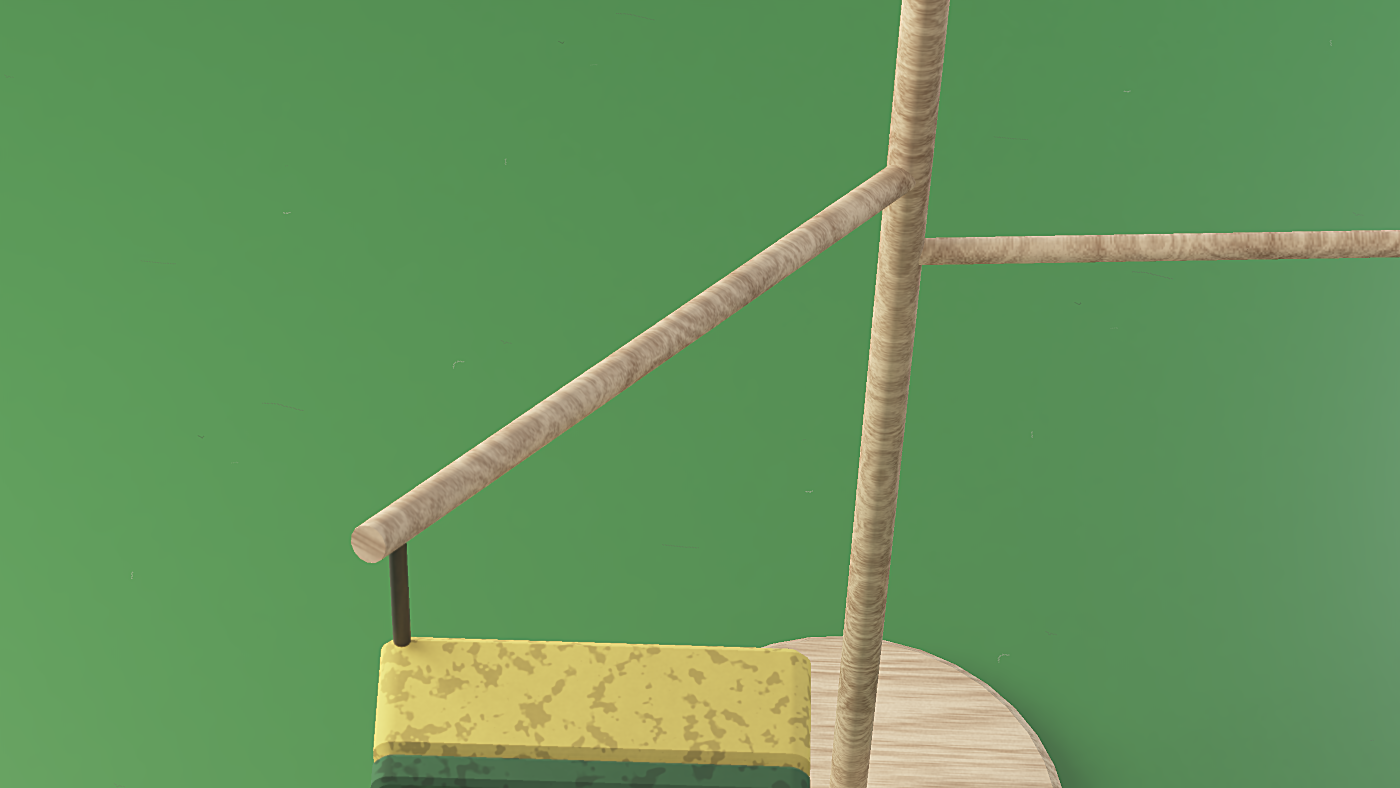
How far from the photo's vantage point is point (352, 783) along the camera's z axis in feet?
3.607

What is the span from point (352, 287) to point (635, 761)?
0.478 metres

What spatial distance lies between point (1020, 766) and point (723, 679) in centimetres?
35.7

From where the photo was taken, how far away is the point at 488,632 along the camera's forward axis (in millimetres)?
1129

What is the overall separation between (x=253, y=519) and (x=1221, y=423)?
262 millimetres

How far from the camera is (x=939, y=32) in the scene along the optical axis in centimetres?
84.8

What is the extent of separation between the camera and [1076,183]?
122.7cm

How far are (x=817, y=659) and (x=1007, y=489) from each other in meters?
0.085

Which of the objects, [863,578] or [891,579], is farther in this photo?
[891,579]

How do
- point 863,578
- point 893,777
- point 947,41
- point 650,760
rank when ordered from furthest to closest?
point 947,41
point 893,777
point 863,578
point 650,760

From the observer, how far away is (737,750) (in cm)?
73.6

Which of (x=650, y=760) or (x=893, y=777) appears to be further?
(x=893, y=777)

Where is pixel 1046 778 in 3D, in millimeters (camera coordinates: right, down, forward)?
(87, 96, 1089)

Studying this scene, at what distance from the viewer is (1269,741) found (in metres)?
1.114

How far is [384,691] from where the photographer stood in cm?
74.3

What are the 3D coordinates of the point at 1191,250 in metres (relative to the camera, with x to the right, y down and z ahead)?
(0.102, -0.030, 0.900)

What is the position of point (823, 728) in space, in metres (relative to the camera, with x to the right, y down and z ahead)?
(0.031, 0.084, 1.096)

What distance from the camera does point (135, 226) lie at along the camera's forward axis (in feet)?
3.965

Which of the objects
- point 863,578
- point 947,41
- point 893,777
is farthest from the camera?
point 947,41

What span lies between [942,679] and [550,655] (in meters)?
0.371

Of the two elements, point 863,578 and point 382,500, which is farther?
point 382,500

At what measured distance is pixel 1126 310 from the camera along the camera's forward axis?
1200 millimetres

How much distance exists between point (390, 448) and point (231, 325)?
61mm
